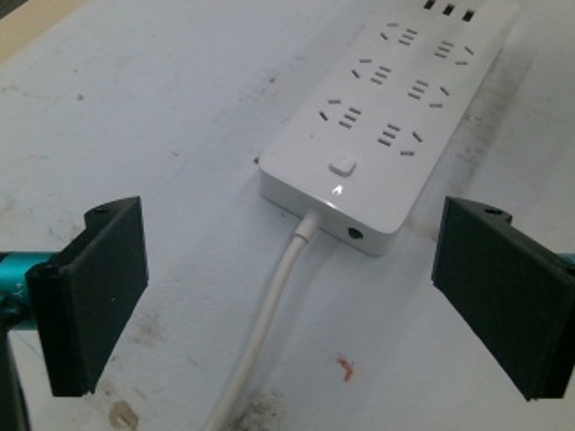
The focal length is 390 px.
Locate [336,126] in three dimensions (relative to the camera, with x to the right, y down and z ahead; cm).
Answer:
(2.9, -5.4, 23.8)

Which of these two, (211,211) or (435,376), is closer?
(435,376)

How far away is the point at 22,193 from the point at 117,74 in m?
0.122

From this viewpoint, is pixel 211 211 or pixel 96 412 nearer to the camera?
pixel 96 412

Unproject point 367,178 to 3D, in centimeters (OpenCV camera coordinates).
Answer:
(4.3, -2.0, 21.7)

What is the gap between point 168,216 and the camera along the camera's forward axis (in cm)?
23.7

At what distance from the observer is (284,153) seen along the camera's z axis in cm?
22.6

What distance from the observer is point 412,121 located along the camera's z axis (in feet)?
0.793

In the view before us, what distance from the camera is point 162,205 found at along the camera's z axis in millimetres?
241

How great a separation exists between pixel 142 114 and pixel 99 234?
0.227m

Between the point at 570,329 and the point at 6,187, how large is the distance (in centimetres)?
30.0

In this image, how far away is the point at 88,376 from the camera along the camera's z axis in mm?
72

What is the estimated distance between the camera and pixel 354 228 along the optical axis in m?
0.211

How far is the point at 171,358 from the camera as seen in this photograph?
0.194 m

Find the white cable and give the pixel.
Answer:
[270, 315]

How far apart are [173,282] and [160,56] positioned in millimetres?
202

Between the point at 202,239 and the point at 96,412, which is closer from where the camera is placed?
the point at 96,412

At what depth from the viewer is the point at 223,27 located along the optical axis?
338 millimetres
